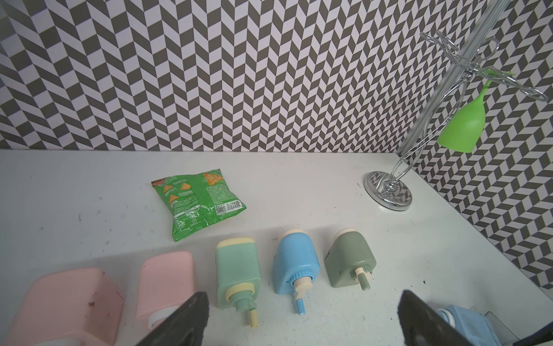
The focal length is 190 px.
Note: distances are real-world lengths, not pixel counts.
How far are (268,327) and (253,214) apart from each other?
199 mm

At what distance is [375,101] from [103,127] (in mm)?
733

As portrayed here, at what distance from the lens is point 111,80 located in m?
0.379

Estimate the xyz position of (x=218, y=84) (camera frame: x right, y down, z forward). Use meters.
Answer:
(-0.171, -0.219, 0.448)

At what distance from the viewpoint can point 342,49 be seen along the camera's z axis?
0.498 metres

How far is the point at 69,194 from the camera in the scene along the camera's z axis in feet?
1.153

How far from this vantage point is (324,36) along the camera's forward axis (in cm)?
46.3

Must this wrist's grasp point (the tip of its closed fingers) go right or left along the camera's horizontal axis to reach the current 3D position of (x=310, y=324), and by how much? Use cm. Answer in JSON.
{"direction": "right", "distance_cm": 2.6}

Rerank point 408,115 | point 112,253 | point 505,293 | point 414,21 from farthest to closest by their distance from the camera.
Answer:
point 408,115 > point 414,21 > point 505,293 > point 112,253

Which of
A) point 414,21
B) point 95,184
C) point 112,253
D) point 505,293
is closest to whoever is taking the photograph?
point 112,253

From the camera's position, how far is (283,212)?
1.458ft

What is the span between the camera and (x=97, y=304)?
0.197 metres

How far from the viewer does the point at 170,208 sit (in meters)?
0.352

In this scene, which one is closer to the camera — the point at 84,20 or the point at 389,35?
the point at 84,20

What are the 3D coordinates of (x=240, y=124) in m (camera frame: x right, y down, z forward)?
(-0.139, -0.154, 0.524)

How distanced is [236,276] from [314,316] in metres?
0.150

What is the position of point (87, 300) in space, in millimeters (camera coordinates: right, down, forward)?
(-204, 107, 191)

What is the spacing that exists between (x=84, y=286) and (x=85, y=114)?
370 millimetres

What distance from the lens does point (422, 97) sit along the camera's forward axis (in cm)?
70.1

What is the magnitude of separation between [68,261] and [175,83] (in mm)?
345

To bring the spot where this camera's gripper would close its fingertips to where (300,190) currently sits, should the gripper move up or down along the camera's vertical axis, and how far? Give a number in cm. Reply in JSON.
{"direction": "up", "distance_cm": 3.6}

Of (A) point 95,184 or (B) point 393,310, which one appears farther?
(A) point 95,184

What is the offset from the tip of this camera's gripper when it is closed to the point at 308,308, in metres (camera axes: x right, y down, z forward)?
(0.026, 0.135, 0.218)

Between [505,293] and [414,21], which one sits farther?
[414,21]

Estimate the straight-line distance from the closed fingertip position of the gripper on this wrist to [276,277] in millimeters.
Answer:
229

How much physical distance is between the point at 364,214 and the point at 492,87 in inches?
20.66

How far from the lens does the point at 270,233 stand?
1.296 ft
